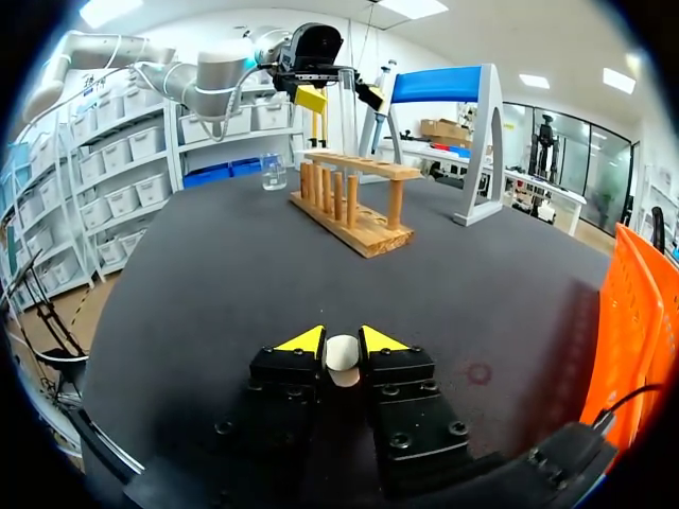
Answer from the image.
Q1. From the camera, how far is point <348, 368>? Round it.
A1. 9 cm

Q2. Give me the range from the camera to point <239, 200>. Round it.
A2. 42 cm

Q3. How far from the camera would you say point <169, 304> is? Round it.
A3. 15 cm

Q4. please estimate depth for point <406, 396>
Round it.
A4. 6 cm

Q5. Let me check the distance from point <239, 200> to point <472, 79>. Round it.
A5. 50 cm

Q6. Distance to point <472, 79> exceeds distance to point <332, 290> by how much? Round it.
A6. 6 cm

Q7. Point <174, 333> — depth? Round it.
A7. 13 cm

